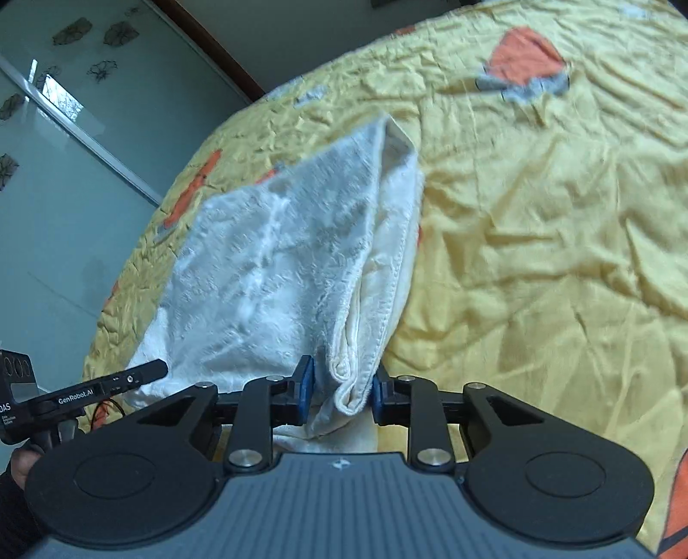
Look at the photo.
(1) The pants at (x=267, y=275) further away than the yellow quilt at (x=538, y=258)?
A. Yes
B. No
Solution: A.
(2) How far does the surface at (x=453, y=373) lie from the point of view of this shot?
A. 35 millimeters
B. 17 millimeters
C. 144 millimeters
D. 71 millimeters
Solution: C.
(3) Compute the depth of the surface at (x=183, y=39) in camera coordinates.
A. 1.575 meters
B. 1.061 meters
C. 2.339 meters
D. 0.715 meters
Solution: B.
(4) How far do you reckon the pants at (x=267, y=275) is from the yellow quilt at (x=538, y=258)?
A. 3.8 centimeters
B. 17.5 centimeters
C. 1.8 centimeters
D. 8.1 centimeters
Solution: B.
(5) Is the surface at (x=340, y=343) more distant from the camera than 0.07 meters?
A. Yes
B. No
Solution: A.
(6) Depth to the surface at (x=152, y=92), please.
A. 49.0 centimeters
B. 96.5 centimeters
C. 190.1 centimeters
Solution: B.
